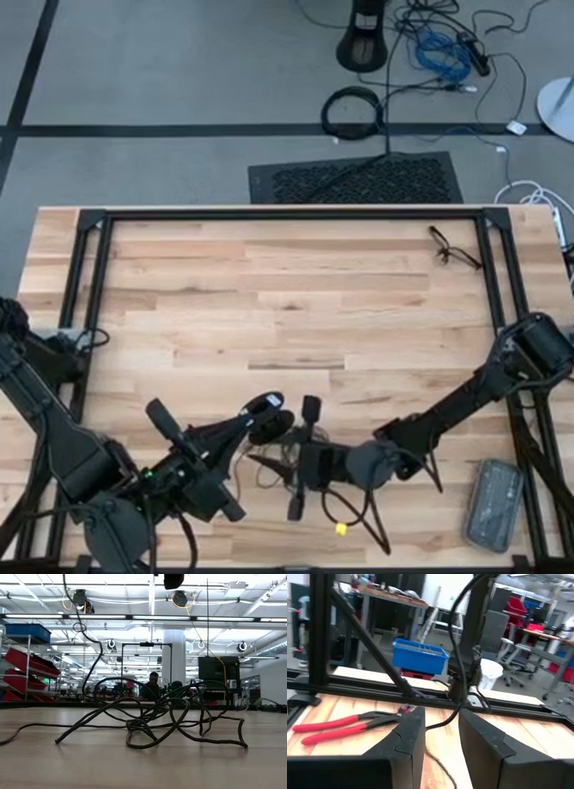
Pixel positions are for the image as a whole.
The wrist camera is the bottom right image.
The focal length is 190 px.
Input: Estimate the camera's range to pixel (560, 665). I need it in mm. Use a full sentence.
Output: The distance between the lens and pixel (560, 665) is 3139mm.
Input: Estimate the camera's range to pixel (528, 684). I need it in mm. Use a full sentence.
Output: The distance between the lens and pixel (528, 684) is 3710mm.
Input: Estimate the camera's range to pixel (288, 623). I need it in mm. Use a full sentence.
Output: The distance between the lens and pixel (288, 623) is 3456mm.
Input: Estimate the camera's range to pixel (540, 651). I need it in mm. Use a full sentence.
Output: The distance between the lens and pixel (540, 651) is 3387mm.
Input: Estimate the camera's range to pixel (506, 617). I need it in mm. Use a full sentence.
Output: The distance between the lens and pixel (506, 617) is 2730mm.
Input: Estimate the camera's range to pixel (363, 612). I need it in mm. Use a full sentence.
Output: The distance between the lens and pixel (363, 612) is 2057mm.
